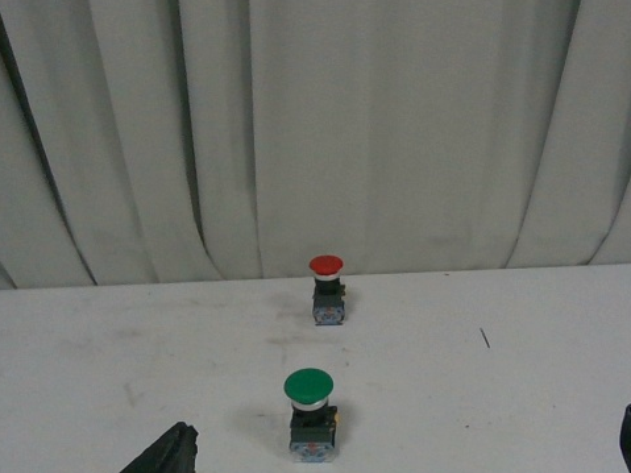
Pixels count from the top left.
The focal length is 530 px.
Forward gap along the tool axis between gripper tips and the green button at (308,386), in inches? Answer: 9.5
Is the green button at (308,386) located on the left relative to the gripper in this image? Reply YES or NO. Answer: YES
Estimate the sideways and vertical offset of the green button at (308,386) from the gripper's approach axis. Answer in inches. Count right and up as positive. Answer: [-1.5, -7.3]
